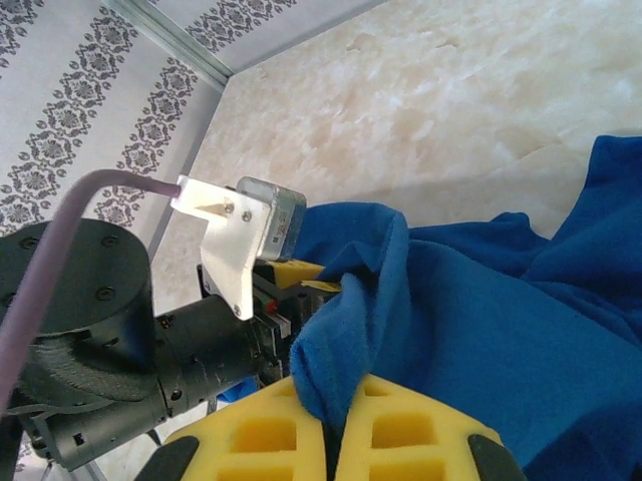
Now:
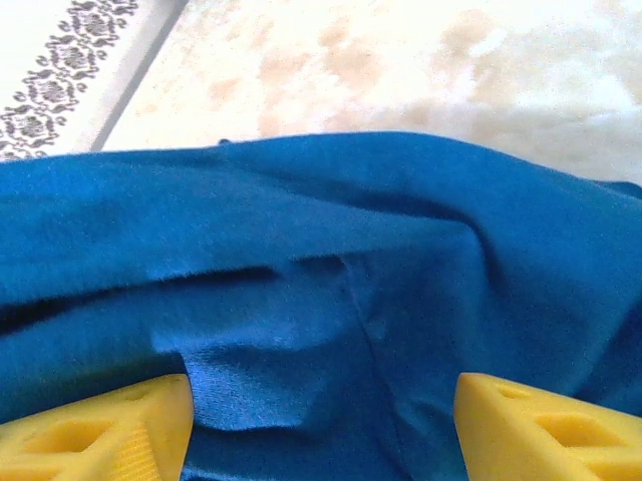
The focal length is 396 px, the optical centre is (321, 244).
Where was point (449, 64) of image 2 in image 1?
[400, 149]
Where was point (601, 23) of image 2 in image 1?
[489, 109]
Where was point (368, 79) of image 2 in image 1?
[348, 167]
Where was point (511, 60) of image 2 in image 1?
[438, 140]
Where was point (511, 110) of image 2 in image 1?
[443, 175]
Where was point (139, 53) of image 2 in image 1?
[176, 171]
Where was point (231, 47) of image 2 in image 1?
[246, 157]
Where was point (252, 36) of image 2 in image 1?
[261, 147]
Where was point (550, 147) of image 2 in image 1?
[470, 196]
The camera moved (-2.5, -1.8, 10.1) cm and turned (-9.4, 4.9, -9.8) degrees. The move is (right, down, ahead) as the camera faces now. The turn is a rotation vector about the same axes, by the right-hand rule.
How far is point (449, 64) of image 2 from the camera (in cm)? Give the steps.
Match in image 1: (400, 149)
Lens distortion: small
Corrected for the turn = (400, 149) rotated by (9.4, -4.9, 9.8) degrees = (390, 92)
Shift in x = 390 − 449 = -59 px
Pixels from centre = 390 − 321 = 69 px
Depth = (focal length × move right − pixels from centre × move ahead) / shift = (396 × (-2.5) − 69 × 10.1) / (-59) = (-990 − 696.9) / (-59) = -1686.9 / (-59) = 28.6 cm
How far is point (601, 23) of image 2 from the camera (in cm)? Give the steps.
Match in image 1: (489, 109)
Lens distortion: small
Corrected for the turn = (489, 109) rotated by (9.4, -4.9, 9.8) degrees = (486, 68)
Shift in x = 486 − 601 = -115 px
Pixels from centre = 486 − 321 = 165 px
Depth = (focal length × move right − pixels from centre × move ahead) / shift = (396 × (-2.5) − 165 × 10.1) / (-115) = (-990 − 1666.5) / (-115) = -2656.5 / (-115) = 23.1 cm
